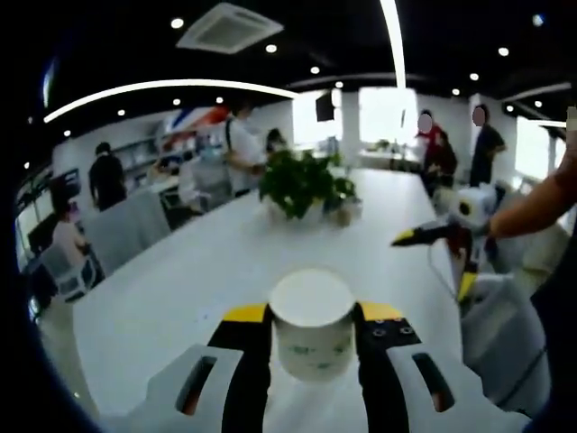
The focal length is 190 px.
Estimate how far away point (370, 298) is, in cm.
43.3
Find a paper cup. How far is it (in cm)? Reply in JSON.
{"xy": [311, 304], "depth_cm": 9.6}
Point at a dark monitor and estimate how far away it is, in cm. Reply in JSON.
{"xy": [325, 108], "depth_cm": 187.0}
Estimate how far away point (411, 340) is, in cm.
5.9
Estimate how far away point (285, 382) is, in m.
0.254
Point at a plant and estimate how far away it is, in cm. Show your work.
Pixel: (295, 182)
Edge pixels: (260, 194), (330, 172)
Span in the image = √((330 − 260)² + (194 − 172)²) = 73 px
Actual span ≈ 27.4 cm
Depth = focal length × actual span ÷ span in the image = 190 × 27.4 ÷ 73 = 71.3 cm
